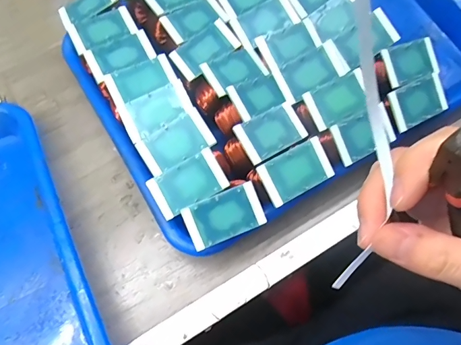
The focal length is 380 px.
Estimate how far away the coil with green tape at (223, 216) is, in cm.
25.7
